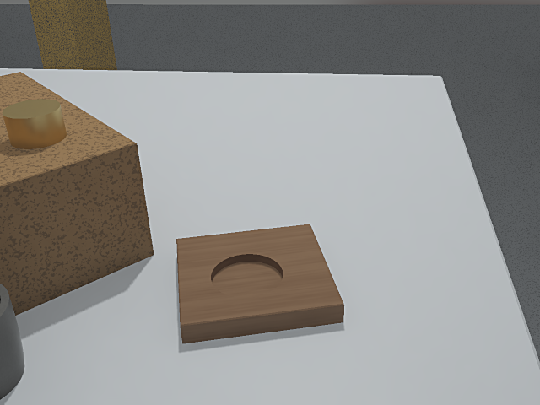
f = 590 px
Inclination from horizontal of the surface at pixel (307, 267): 0 degrees
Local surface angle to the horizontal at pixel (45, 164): 0 degrees
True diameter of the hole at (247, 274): 3 centimeters
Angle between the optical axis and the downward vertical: 60 degrees
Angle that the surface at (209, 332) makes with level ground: 90 degrees
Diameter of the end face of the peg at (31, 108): 3 centimeters
